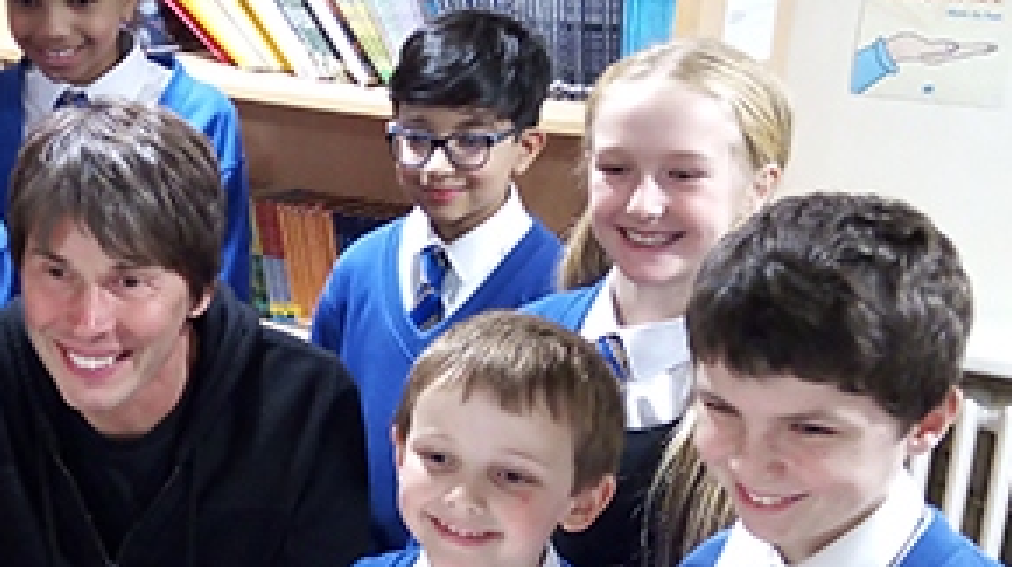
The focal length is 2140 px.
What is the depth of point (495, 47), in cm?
230.7
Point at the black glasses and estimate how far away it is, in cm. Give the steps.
Location: (442, 141)
Edges: (383, 134), (520, 131)
Size in pixels = √((520 - 383)² + (134 - 131)²) = 137 px
Real size ≈ 14.7 cm
Distance = focal length · real size / size in pixels = 2140 · 14.7 / 137 = 229.6 cm
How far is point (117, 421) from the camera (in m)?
1.82
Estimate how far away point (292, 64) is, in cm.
317.8
